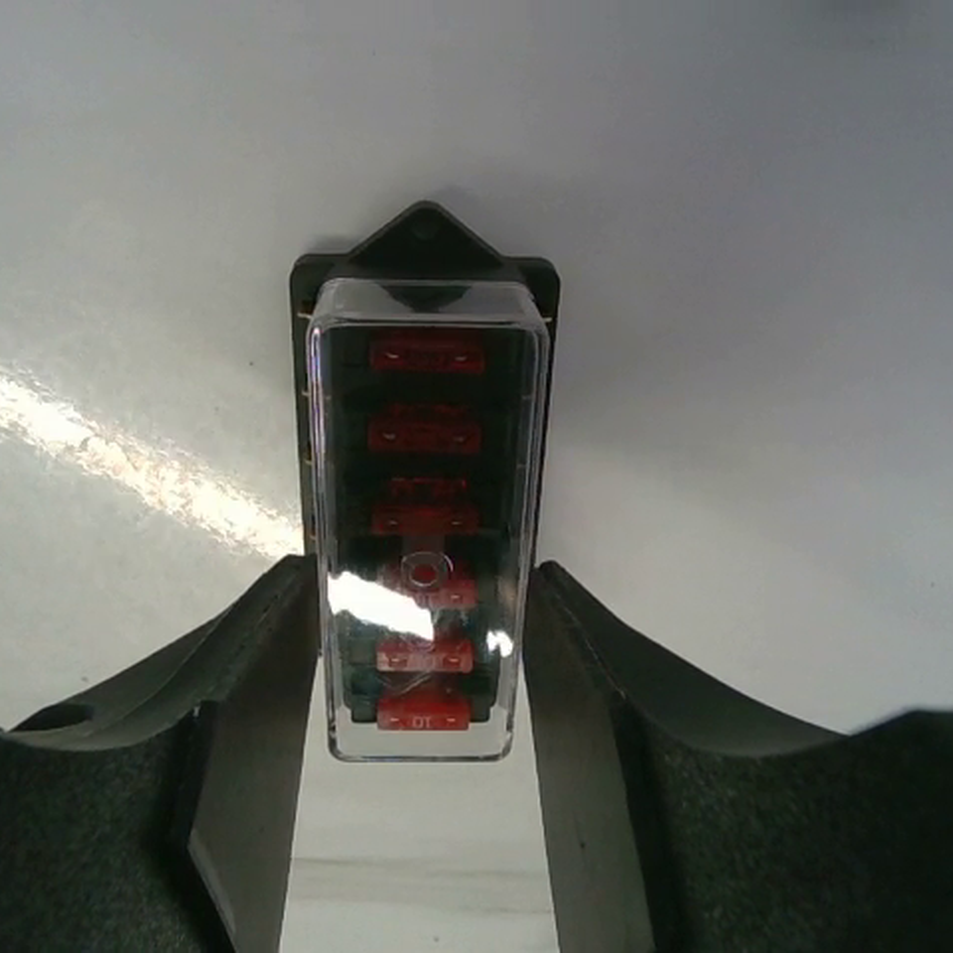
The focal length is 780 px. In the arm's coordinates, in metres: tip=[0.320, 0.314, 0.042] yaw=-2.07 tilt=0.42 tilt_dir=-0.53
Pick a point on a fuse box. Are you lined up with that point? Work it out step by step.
Fuse box: at (423, 457)
Where the gripper would land: (406, 576)
Error right in the image ≈ 0.004 m
Error up in the image ≈ 0.025 m
Image right, in the arm's axes = (cos(yaw), sin(yaw)) = (cos(-2.07), sin(-2.07)) = (-0.479, -0.878)
Image up, in the arm's axes = (-sin(yaw), cos(yaw)) = (0.878, -0.479)
Move = error right · image right + error up · image up = 0.004 · (-0.479, -0.878) + 0.025 · (0.878, -0.479) = (0.020, -0.015) m
Goal = tip + move = (0.320, 0.314) + (0.020, -0.015) = (0.340, 0.299) m
Length of the move = √(0.020² + (-0.015)²) = 0.025 m
Lined up (within 0.02 m)? 0.025 ≥ 0.02, so no
